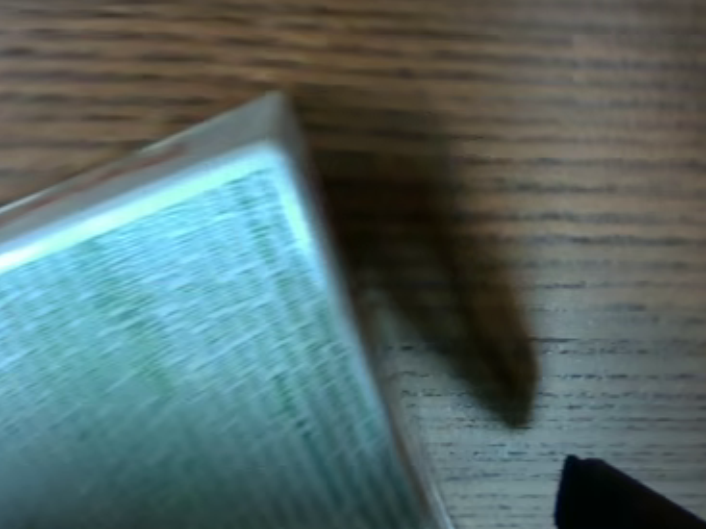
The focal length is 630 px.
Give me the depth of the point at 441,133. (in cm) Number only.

8.3

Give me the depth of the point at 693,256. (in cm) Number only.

9.8

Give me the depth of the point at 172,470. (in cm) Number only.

6.5

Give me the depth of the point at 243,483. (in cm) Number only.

6.7

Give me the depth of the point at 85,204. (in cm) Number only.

5.5

